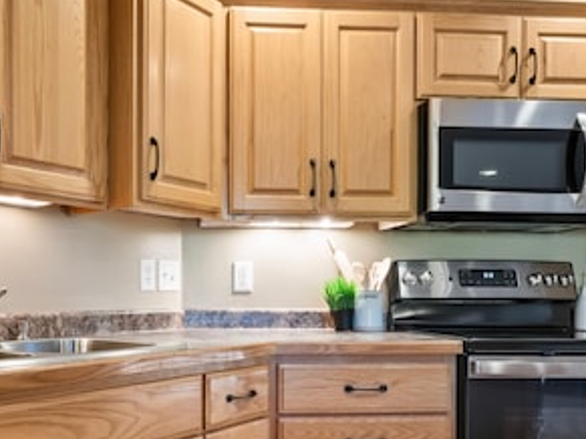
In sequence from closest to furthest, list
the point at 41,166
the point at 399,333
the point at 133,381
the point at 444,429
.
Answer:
the point at 133,381, the point at 41,166, the point at 444,429, the point at 399,333

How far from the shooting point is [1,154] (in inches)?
64.9

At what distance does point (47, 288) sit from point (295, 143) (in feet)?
3.37

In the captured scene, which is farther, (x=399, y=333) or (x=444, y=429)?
(x=399, y=333)

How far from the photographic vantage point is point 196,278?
2.64m

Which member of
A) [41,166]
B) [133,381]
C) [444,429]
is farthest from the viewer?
[444,429]

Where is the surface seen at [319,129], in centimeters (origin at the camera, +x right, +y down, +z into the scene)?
(8, -32, 251)

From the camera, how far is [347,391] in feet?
6.88

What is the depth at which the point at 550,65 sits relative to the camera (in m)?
2.72

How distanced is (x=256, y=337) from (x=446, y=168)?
36.8 inches

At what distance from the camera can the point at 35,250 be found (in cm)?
204

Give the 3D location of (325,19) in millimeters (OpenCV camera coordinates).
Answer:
(100, -715, 2535)

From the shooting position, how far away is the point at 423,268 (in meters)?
2.71

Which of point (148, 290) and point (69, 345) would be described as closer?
point (69, 345)

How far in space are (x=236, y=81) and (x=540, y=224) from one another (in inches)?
51.0

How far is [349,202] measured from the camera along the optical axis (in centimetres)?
251

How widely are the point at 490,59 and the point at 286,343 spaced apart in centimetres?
135

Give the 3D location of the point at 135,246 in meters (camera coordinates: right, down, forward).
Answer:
(-0.59, 0.10, 2.42)

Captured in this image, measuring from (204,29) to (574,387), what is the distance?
1690mm

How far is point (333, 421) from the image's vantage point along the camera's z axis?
2.08m

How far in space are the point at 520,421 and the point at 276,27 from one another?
62.1 inches

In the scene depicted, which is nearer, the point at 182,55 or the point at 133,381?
the point at 133,381

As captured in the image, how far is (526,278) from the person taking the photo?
2.80 meters
